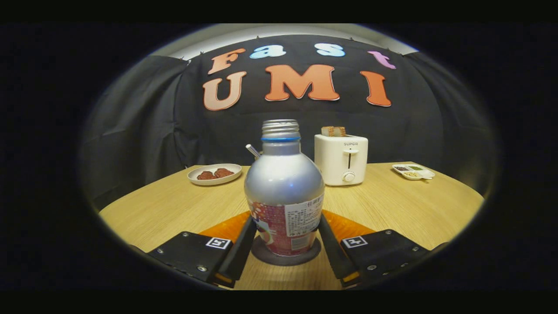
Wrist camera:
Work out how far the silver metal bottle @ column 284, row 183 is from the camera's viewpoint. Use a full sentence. Looking through the camera, the silver metal bottle @ column 284, row 183 is about 9.6 cm away.
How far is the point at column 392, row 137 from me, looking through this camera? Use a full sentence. Seen from the camera, the point at column 392, row 137 lies at a depth of 61.6 cm.
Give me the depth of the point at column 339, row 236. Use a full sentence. The camera sees the point at column 339, row 236 at a depth of 8.8 cm.
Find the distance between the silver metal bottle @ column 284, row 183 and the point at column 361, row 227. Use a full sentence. The point at column 361, row 227 lies at a distance from the silver metal bottle @ column 284, row 183 of about 8.1 cm.
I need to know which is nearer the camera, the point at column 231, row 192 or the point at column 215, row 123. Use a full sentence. Of the point at column 231, row 192 and the point at column 215, row 123, the camera is closer to the point at column 231, row 192.
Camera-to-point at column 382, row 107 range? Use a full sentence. The range from the camera to the point at column 382, row 107 is 57.9 cm.
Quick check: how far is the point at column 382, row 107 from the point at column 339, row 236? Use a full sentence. The distance separating the point at column 382, row 107 and the point at column 339, row 236 is roughly 81.1 cm.
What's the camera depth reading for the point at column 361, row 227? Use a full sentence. Along the camera's viewing axis, the point at column 361, row 227 is 9.6 cm out.
